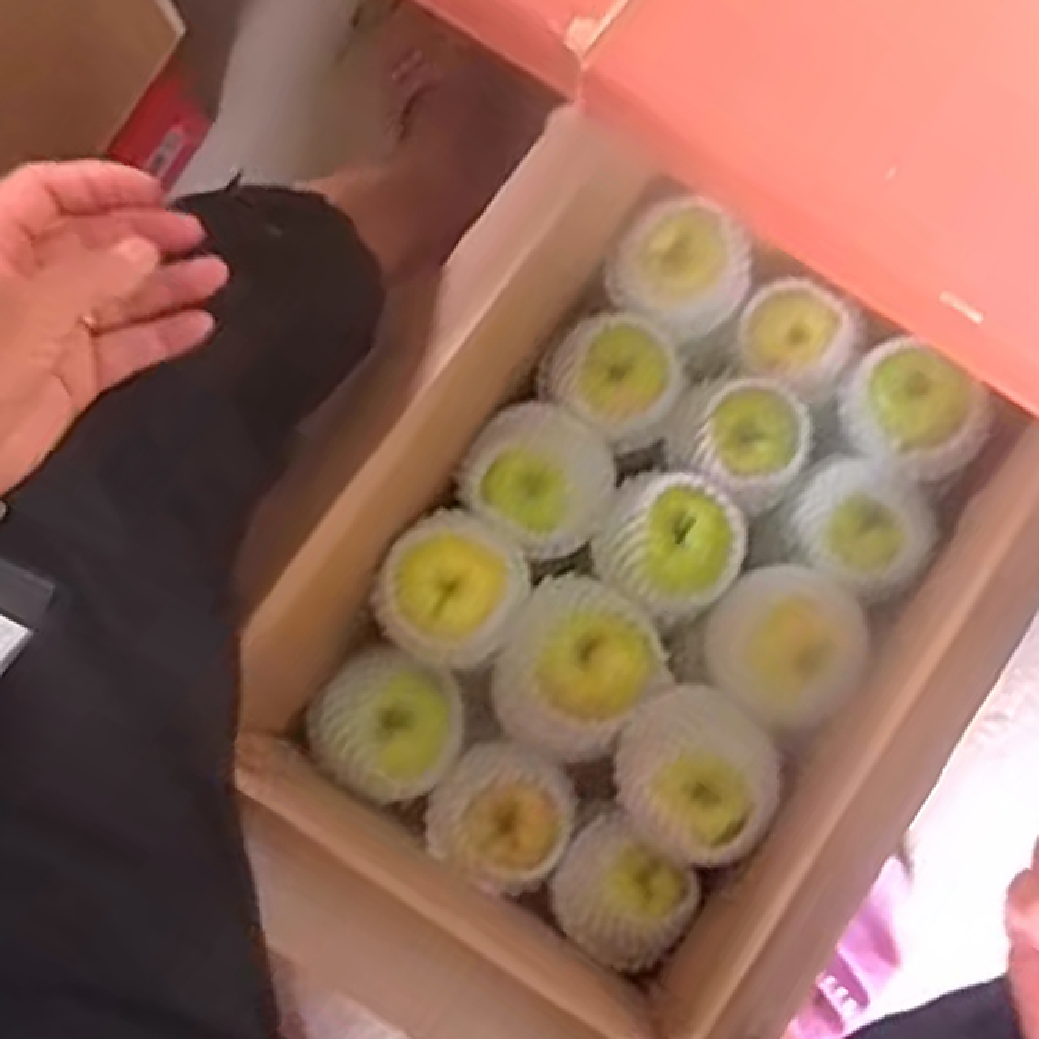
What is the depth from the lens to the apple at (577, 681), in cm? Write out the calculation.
Edges: (625, 598), (527, 745)
Actual size parallel to the image plane ≈ 9.4 cm
Apparent size = sqrt((625 - 527)^2 + (745 - 598)^2) = 177 px
Focal length ≈ 1210 px
Distance from the camera = focal length * actual size / apparent size = 1210 * 9.4 / 177 = 64.3 cm
